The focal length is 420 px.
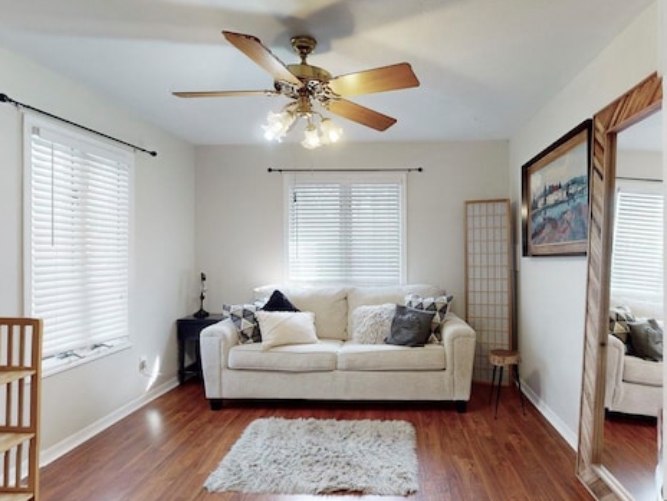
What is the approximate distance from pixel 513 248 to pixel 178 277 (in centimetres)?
322

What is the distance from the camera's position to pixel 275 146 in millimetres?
4391

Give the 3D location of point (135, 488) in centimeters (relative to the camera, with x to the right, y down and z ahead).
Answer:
(-104, 127, 237)

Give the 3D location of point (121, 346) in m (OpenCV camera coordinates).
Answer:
(-1.60, 0.73, 3.42)

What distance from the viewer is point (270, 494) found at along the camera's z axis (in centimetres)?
221

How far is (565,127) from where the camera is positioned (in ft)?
8.68

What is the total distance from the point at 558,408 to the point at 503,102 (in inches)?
88.7

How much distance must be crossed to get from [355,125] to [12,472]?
3.26 meters

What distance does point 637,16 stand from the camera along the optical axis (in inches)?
71.4

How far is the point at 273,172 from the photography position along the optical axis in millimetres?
4406

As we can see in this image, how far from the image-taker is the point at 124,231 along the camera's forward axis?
3498 millimetres

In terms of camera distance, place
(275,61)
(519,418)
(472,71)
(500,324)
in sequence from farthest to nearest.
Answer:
1. (500,324)
2. (519,418)
3. (472,71)
4. (275,61)

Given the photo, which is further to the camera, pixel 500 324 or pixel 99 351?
pixel 500 324

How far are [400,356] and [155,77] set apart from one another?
258 centimetres

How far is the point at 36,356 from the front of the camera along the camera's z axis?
7.37 ft

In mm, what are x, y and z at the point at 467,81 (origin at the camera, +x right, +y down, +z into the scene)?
(887, -1108, 2643)

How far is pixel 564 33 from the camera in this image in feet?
6.59

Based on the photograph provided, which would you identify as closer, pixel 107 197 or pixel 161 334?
pixel 107 197

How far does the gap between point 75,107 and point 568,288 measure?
3.48m

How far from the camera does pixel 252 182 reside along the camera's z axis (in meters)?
4.45

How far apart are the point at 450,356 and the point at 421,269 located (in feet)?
3.93

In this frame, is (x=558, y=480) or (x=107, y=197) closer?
(x=558, y=480)

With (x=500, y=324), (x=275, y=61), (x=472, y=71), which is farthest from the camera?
(x=500, y=324)
